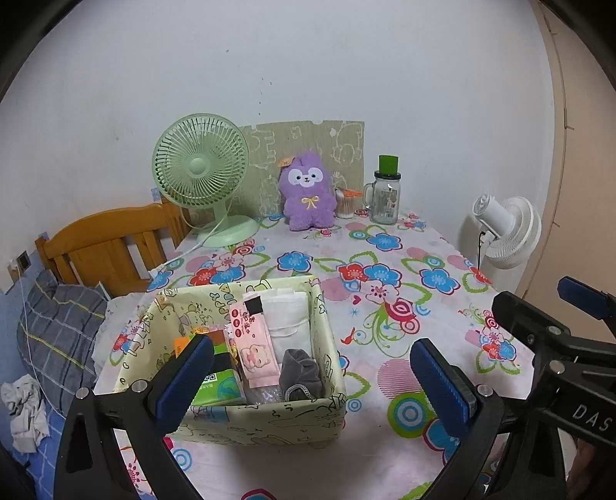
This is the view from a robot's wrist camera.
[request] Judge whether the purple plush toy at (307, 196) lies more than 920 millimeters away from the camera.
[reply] No
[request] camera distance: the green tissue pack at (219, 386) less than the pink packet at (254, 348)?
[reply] Yes
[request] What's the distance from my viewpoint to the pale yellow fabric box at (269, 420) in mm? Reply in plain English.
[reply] The estimated depth of the pale yellow fabric box at (269, 420) from the camera is 141 millimeters.
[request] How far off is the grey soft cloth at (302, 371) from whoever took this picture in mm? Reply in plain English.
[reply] The distance between the lens and the grey soft cloth at (302, 371) is 194 millimeters.
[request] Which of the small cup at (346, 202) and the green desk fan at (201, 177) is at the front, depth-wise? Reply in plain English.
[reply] For the small cup at (346, 202) versus the green desk fan at (201, 177), closer to the camera is the green desk fan.
